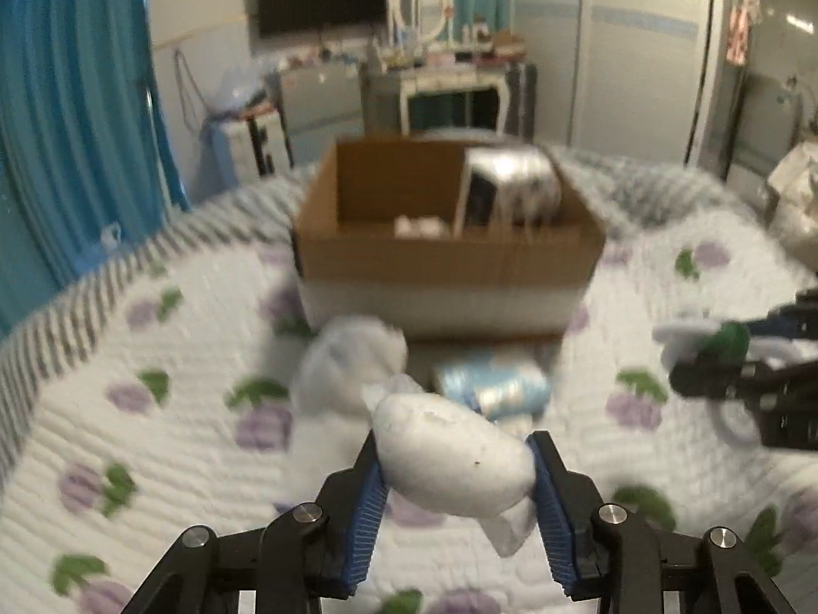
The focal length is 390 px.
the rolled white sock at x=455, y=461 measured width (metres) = 0.031
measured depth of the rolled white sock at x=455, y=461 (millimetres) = 97
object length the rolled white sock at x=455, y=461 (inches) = 1.9
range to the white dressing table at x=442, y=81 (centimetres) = 169.3
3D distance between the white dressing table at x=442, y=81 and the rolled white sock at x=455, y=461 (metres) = 2.136
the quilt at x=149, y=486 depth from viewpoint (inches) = 7.5
